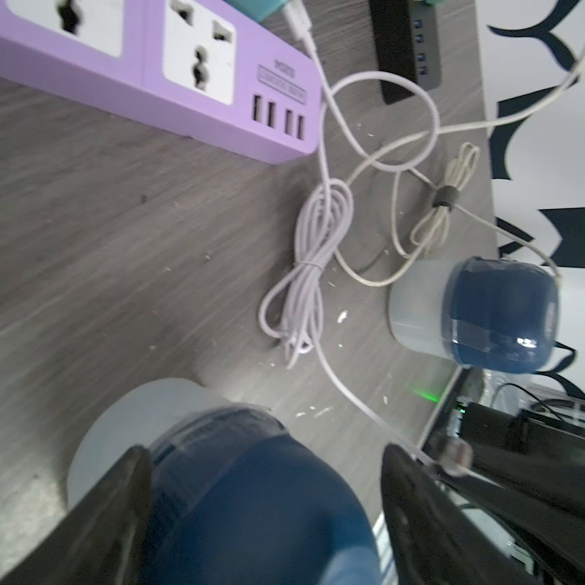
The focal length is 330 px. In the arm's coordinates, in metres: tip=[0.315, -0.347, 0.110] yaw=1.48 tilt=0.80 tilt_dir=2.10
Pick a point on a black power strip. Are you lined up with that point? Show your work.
Black power strip: pixel (404, 19)
Spot straight below the gripper: (259, 466)
Gap right in the image: about 0.189 m
Gap up in the image: about 0.230 m
Image right, in the arm's axes = (cos(yaw), sin(yaw)) = (cos(1.48), sin(1.48)) = (0.091, 0.996)
Image up, in the arm's axes = (-sin(yaw), cos(yaw)) = (-0.996, 0.091)
Move = gap right * image right + gap up * image up = 0.189 * (0.091, 0.996) + 0.230 * (-0.996, 0.091) = (-0.212, 0.209) m
Target = tip + move = (0.315, -0.347) + (-0.212, 0.209) = (0.103, -0.138) m
Length of the move = sqrt((-0.212)^2 + 0.209^2) = 0.298 m
Lined up (within 0.02 m)? 0.298 >= 0.02, so no
